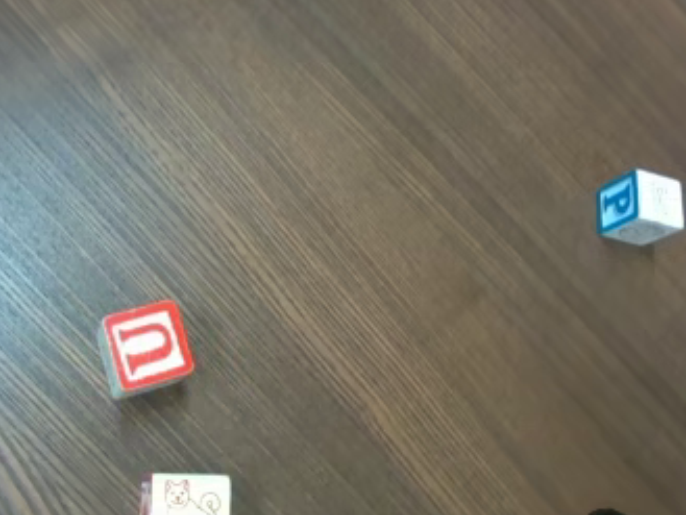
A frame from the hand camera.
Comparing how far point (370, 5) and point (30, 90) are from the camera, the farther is point (370, 5).
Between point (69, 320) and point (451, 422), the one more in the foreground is point (69, 320).
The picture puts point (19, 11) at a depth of 12 inches.
